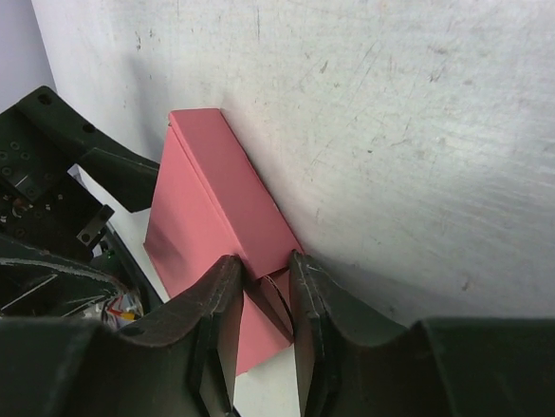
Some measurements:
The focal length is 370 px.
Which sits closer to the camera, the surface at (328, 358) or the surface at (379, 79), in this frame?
Looks like the surface at (328, 358).
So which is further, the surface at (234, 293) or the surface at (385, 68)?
It's the surface at (234, 293).
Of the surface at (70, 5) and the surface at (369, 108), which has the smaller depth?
the surface at (369, 108)
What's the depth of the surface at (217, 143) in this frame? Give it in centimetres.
About 15.7 centimetres.
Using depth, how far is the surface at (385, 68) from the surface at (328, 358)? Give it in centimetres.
Close to 7.1 centimetres.
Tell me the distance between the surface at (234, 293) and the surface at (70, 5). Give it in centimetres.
roughly 37.5 centimetres
